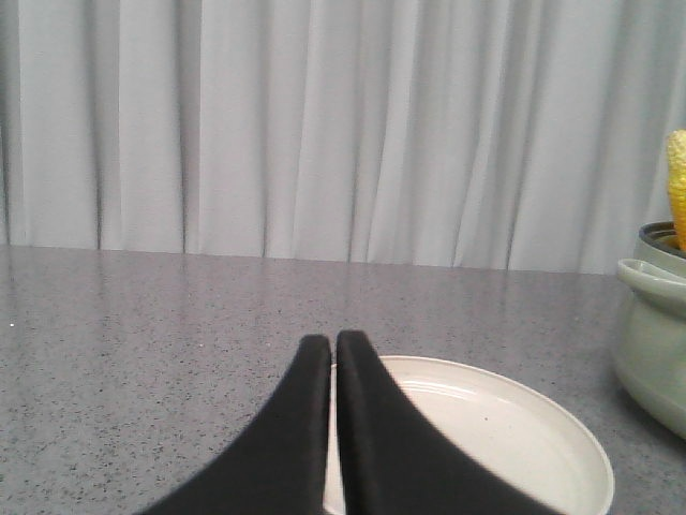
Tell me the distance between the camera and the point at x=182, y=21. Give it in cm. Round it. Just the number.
73
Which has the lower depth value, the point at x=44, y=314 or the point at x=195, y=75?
point at x=44, y=314
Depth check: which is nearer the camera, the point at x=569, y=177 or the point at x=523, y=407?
point at x=523, y=407
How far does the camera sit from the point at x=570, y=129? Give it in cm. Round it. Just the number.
75
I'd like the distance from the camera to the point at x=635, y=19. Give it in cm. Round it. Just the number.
74
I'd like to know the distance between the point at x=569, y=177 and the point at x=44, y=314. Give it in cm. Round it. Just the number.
69
